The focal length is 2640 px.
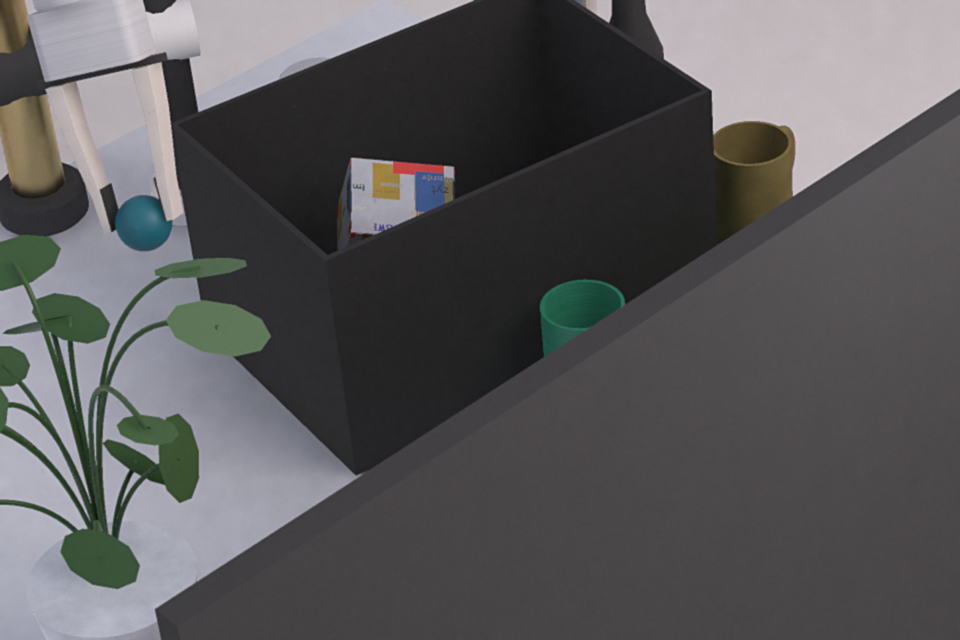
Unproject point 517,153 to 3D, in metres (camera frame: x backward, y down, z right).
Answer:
(-2.481, -0.156, 0.035)

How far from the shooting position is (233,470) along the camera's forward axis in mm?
2217

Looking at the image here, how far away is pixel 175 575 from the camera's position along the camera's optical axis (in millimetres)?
1945

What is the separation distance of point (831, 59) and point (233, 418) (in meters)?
2.001

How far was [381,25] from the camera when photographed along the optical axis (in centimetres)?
278.7

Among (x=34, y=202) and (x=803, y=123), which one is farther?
(x=803, y=123)

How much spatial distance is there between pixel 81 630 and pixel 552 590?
0.446 m

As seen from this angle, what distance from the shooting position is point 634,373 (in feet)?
5.188

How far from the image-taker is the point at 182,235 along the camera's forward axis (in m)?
2.503

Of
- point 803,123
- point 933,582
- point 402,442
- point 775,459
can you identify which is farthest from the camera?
point 803,123

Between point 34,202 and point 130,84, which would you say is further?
point 130,84

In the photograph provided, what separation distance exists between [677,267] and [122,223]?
0.545 metres

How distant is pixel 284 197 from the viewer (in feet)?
7.700

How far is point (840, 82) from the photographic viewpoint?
400.7 cm

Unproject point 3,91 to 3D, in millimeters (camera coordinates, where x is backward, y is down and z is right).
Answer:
(-2426, -210, -437)

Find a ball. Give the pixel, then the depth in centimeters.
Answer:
[142,223], 197.1 centimeters

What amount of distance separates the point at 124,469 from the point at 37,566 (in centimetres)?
27.2

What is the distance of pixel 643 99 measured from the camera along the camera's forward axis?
7.578ft
